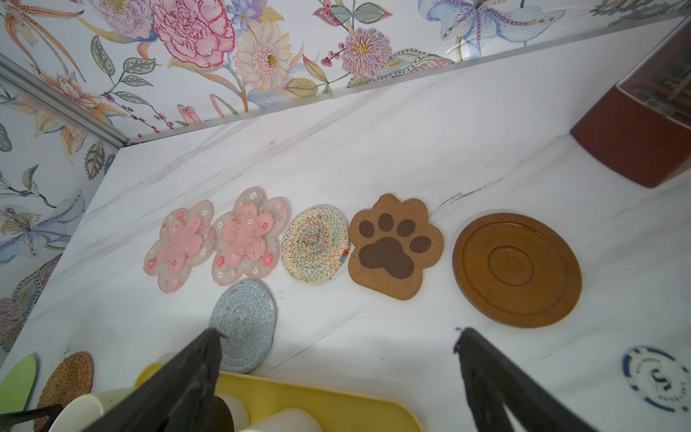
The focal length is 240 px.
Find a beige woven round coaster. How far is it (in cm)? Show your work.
Location: (315, 244)
Edge pixels: (313, 206), (315, 284)
Apparent size = √((315 − 313)² + (284 − 206)²) = 78 px
Real size ≈ 10.5 cm
Depth = focal length × real size / apparent size = 240 × 10.5 / 78 = 32.3 cm
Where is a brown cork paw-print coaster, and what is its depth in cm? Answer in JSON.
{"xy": [394, 247], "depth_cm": 29.9}
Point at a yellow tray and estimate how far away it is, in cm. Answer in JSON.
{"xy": [317, 392], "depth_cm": 26.0}
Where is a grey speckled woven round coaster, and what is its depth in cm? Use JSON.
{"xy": [243, 321], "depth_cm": 32.3}
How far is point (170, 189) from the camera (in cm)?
51.2
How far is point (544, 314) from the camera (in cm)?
22.3
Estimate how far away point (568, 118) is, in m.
0.30
